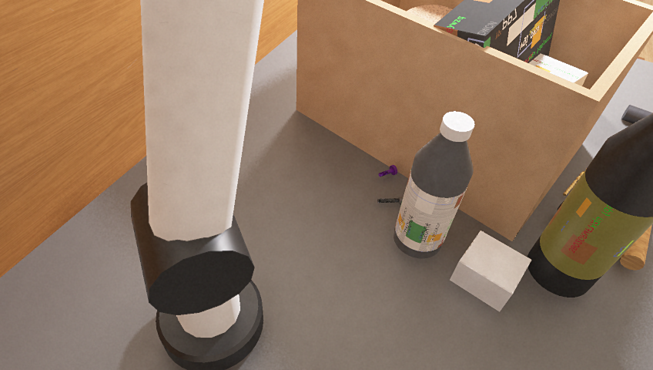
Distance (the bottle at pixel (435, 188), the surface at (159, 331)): 30.6 centimetres
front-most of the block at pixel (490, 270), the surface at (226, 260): the surface at (226, 260)
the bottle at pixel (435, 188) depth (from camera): 45.7 centimetres
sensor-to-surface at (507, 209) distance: 55.1 centimetres
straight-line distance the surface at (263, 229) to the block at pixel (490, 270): 27.1 centimetres
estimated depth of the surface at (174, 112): 24.7 centimetres
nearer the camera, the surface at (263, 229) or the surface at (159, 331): the surface at (159, 331)
